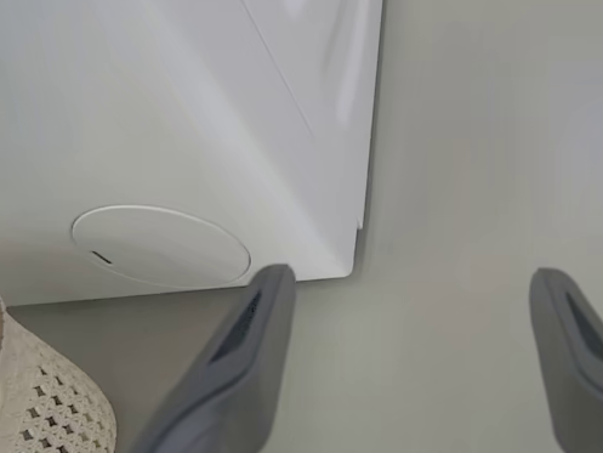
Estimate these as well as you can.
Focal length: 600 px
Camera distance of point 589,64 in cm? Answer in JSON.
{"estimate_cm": 44.6}

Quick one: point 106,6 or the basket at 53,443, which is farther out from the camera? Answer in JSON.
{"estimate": "basket at 53,443"}

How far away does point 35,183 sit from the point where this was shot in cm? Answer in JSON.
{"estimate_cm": 34.0}

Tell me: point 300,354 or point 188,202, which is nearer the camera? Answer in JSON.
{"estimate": "point 188,202"}

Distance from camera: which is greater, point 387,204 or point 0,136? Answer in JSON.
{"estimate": "point 387,204"}

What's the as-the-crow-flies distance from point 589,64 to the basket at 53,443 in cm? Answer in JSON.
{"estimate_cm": 45.1}

